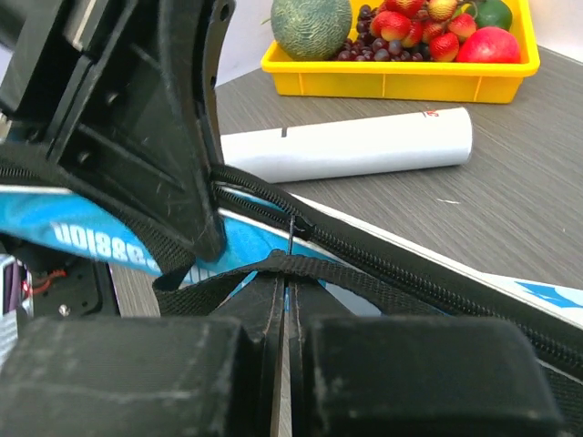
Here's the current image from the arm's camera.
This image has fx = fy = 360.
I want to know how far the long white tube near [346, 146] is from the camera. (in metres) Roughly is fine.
0.40 m
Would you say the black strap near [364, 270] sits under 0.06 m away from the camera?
no
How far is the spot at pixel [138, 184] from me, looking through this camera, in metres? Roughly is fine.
0.16 m
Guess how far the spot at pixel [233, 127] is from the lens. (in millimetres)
548 mm
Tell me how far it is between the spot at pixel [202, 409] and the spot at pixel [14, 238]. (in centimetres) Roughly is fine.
41 cm
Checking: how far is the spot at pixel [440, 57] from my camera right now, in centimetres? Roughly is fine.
49 cm
